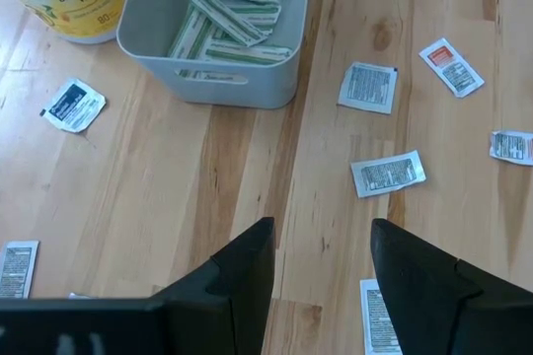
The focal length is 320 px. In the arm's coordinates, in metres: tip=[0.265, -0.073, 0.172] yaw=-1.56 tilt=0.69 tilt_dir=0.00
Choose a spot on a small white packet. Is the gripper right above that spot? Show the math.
Small white packet: pixel (441, 57)
Where the gripper would land: (309, 268)
Gap right in the image ≈ 0.130 m
Gap up in the image ≈ 0.199 m
Image right, in the arm's axes = (cos(yaw), sin(yaw)) = (cos(-1.56), sin(-1.56)) = (0.011, -1.000)
Image up, in the arm's axes = (-sin(yaw), cos(yaw)) = (1.000, 0.011)
Move = gap right × image right + gap up × image up = 0.130 × (0.011, -1.000) + 0.199 × (1.000, 0.011) = (0.200, -0.128) m
Target = tip + move = (0.265, -0.073) + (0.200, -0.128) = (0.465, -0.201) m
Distance to move = √(0.200² + (-0.128)²) = 0.237 m
Lined up (within 0.02 m)? 0.237 ≥ 0.02, so no
